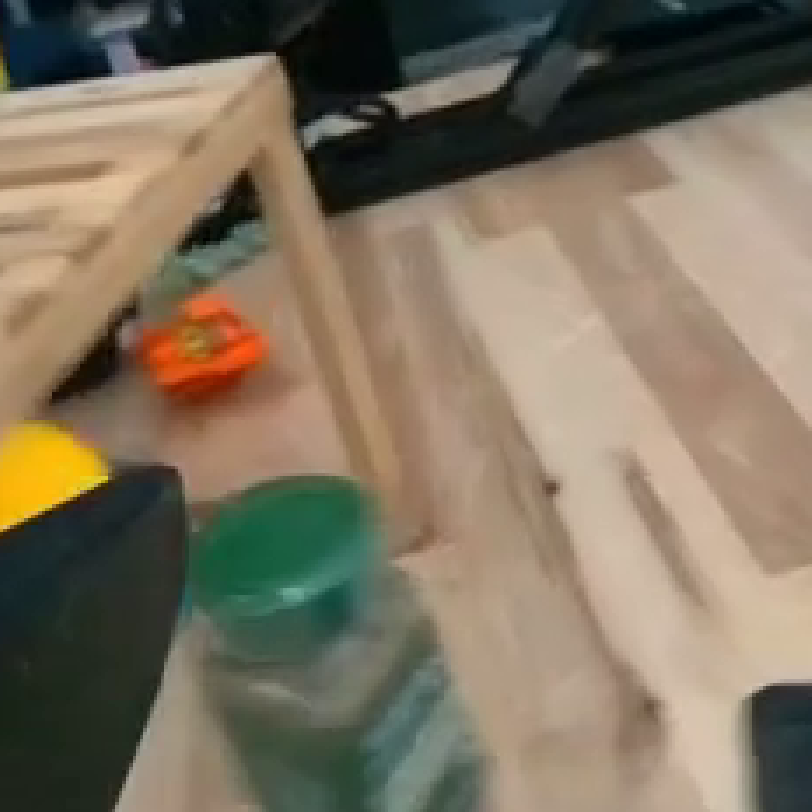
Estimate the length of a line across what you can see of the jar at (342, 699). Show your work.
True size ≈ 5.1 cm
Edge pixels: (235, 747), (443, 656)
Apparent size = √((443 − 235)² + (747 − 656)²) = 227 px
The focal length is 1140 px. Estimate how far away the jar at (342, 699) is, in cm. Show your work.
Depth = focal length × true size / apparent size = 1140 × 5.1 / 227 = 25.6 cm
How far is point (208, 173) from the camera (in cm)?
30.0
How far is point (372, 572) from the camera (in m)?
0.242
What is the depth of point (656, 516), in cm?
38.0
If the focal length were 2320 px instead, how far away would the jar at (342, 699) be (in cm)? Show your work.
Depth = focal length × true size / apparent size = 2320 × 5.1 / 227 = 52.1 cm
